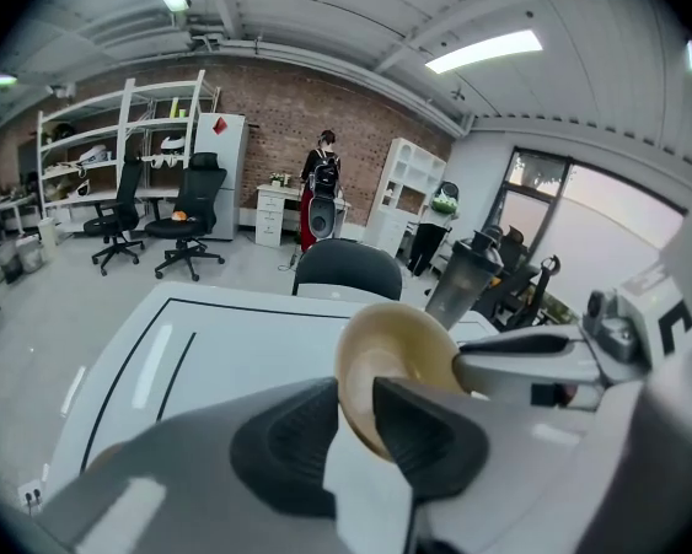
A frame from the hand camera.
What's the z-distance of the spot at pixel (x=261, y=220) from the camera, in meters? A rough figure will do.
It's roughly 2.23m from the lens.

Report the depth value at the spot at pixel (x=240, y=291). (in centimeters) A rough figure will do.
Roughly 32cm from the viewpoint.

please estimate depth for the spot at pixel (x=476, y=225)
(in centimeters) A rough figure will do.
253cm from the camera.

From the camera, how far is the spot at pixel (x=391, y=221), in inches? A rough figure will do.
104in from the camera.

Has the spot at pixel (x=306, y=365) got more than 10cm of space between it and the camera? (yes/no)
yes

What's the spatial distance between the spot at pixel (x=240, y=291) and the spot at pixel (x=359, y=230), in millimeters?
I'd say 3077mm.

